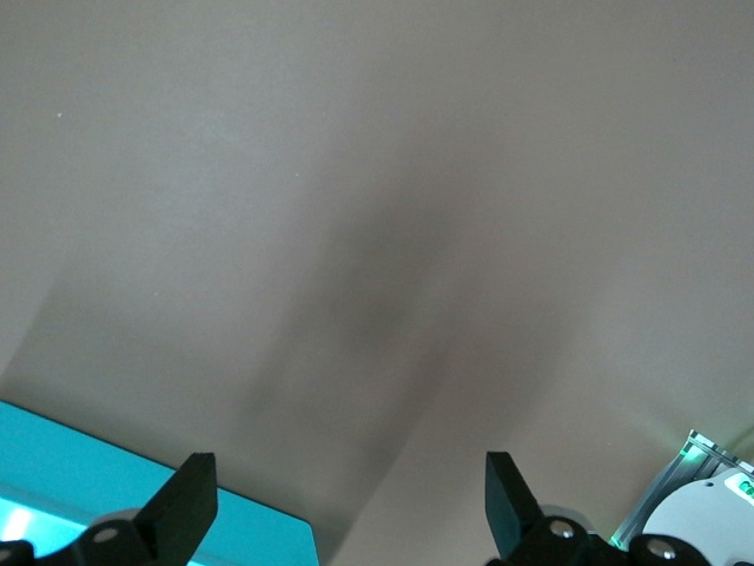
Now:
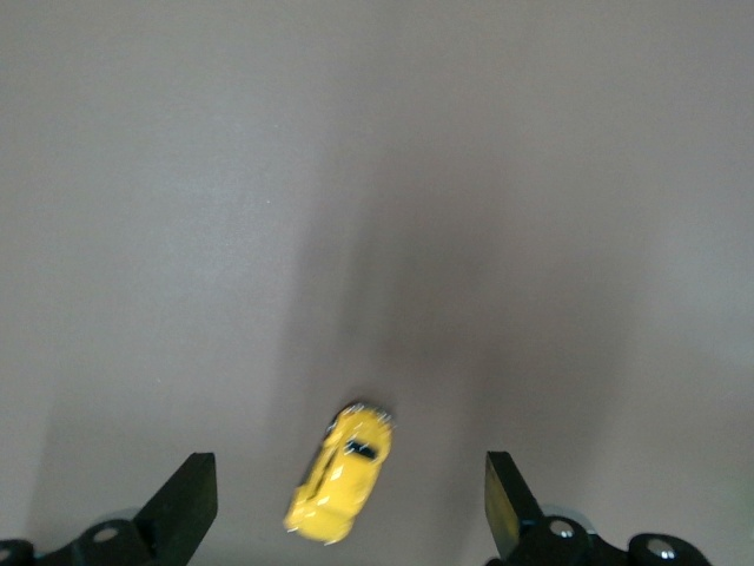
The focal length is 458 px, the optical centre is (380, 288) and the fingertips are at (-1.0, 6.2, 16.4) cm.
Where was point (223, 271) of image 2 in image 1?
[239, 219]
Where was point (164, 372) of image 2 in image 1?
[163, 288]
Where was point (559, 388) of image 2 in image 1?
[486, 393]
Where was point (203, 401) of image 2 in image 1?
[190, 322]
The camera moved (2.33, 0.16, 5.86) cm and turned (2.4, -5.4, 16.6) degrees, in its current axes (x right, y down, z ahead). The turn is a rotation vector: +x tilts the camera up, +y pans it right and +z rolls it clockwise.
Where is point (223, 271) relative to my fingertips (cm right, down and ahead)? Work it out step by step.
In image 1: (239, 219)
Lens distortion: small
With the camera's turn undone = (239, 219) rotated by (-2.4, 5.4, -16.6) degrees = (274, 275)
Disparity in x = 274 - 223 = 51 px
Pixels from centre = 274 - 380 = -106 px
Depth = (focal length * move right - pixels from centre * move ahead) / disparity = (458 * 2.33 - (-106) * 5.86) / 51 = (1067.14 - (-621.16)) / 51 = 1688.3 / 51 = 33.1 cm
Right of the camera = (x - centre x) * depth / focal length = (223 - 380) * 33.1 / 458 = -11.3 cm
Down from the camera = (y - centre y) * depth / focal length = (271 - 288) * 33.1 / 458 = -1.2 cm
Offset = (right, down, depth) - fingertips = (-11.3, -1.2, 33.1) - (-1.0, 6.2, 16.4) = (-10.3, -7.4, 16.7) cm
Between the fingers? no
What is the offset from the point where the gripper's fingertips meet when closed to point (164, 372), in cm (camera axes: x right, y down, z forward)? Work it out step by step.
In image 1: (163, 288)
Lens distortion: small
With the camera's turn undone = (163, 288) rotated by (-2.4, 5.4, -16.6) degrees = (224, 360)
Disparity in x = 224 - 164 = 60 px
Pixels from centre = 224 - 380 = -156 px
Depth = (focal length * move right - pixels from centre * move ahead) / disparity = (458 * 2.33 - (-156) * 5.86) / 60 = (1067.14 - (-914.16)) / 60 = 1981.3 / 60 = 33.0 cm
Right of the camera = (x - centre x) * depth / focal length = (164 - 380) * 33.0 / 458 = -15.6 cm
Down from the camera = (y - centre y) * depth / focal length = (372 - 288) * 33.0 / 458 = 6.1 cm
Offset = (right, down, depth) - fingertips = (-15.6, 6.1, 33.0) - (-1.0, 6.2, 16.4) = (-14.6, -0.1, 16.6) cm
Between the fingers? no
